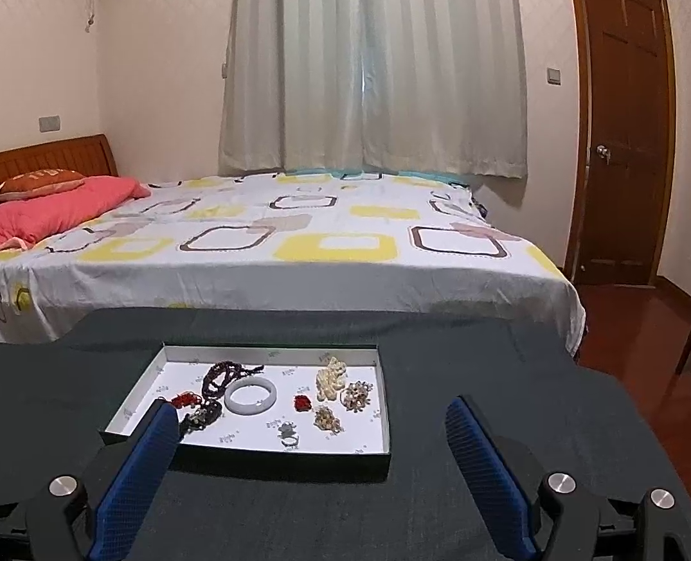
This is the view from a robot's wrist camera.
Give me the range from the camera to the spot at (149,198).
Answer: That's 172.6 centimetres.
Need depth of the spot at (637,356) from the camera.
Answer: 143.9 centimetres, roughly.
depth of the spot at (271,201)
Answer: About 142.8 centimetres from the camera.
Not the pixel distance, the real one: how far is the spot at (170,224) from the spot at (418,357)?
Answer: Straight line: 92.3 centimetres.
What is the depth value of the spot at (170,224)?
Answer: I'd estimate 115.8 centimetres.
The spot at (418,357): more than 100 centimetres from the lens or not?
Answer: No.
